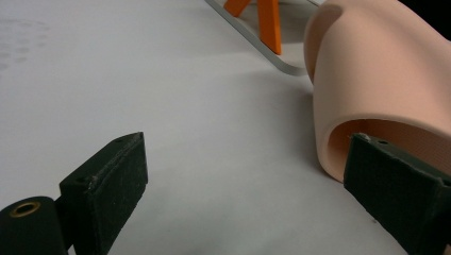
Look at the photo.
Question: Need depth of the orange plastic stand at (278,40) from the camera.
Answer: Somewhere near 276 mm.

